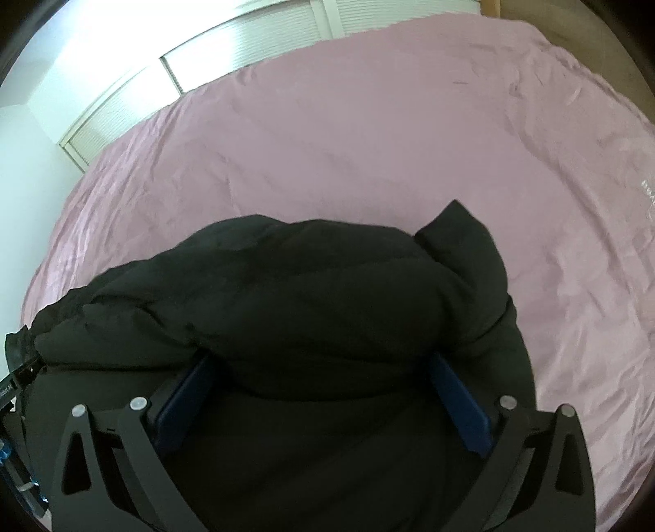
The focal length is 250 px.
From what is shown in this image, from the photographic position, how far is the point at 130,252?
299mm

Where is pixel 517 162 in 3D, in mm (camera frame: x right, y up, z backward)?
(207, 121, -183)

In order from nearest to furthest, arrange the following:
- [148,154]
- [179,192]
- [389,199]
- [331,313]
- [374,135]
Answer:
[331,313] < [389,199] < [374,135] < [179,192] < [148,154]

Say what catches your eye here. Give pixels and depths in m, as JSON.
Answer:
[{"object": "creased pink sheet", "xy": [368, 143], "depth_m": 0.248}]

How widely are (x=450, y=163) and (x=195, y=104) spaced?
27.55 inches

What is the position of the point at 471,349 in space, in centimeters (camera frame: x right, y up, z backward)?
(7.4, -3.6, -10.4)

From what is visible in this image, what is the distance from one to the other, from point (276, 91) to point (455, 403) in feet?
1.81

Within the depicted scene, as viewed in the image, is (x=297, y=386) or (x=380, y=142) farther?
(x=380, y=142)

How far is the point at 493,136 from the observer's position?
20.6 centimetres

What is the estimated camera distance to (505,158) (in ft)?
0.62

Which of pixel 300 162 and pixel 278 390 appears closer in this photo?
pixel 278 390

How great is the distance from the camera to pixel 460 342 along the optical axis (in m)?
0.10

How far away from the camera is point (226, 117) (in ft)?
1.33

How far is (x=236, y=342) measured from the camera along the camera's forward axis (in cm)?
10.3

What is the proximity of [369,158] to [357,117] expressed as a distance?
102 mm

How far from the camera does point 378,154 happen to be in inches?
9.26

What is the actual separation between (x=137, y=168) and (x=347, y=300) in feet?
2.02

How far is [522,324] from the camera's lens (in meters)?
0.13
